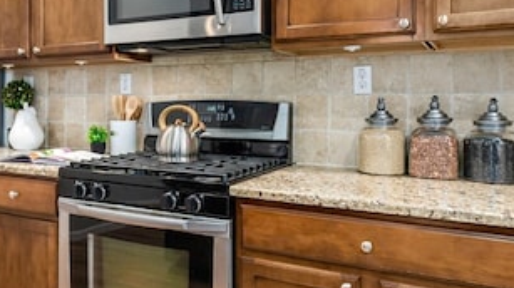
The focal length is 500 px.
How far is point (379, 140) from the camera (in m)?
1.876
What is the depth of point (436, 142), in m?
1.785
